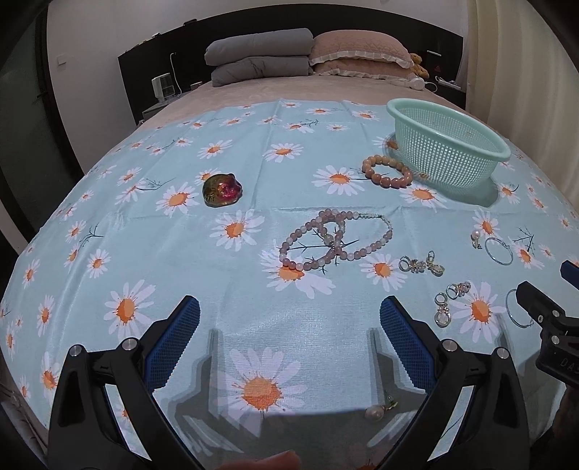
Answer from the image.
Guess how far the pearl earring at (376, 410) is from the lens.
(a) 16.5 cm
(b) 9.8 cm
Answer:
b
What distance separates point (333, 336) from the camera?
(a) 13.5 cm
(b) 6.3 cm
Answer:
a
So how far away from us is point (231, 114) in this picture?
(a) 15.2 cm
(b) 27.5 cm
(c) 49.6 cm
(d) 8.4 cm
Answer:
c
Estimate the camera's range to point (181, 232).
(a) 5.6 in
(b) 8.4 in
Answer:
b
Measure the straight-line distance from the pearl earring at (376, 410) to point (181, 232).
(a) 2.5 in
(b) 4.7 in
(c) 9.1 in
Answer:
c
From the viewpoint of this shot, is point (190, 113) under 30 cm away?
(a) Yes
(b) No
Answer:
b
